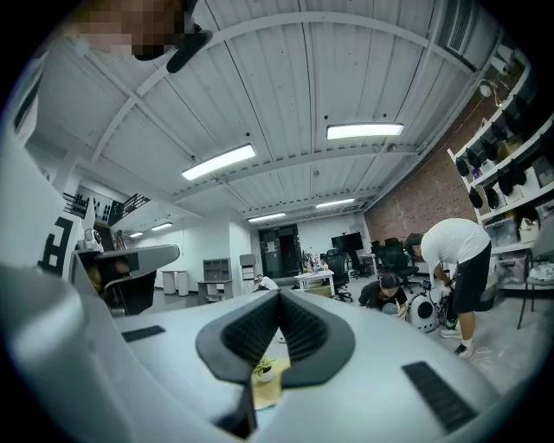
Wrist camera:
Taking depth into account, point 236,200 and point 200,285 are 8.5 feet apart.
Taking depth into account, point 358,257 and point 315,105 are 16.5 feet apart.
Taking depth into account, point 390,258 and point 224,142 are 13.4 feet apart.
The camera sees point 390,258 at a depth of 8.0 feet.
In the depth comparison of point 358,257 and point 200,285, the closer one is point 200,285.
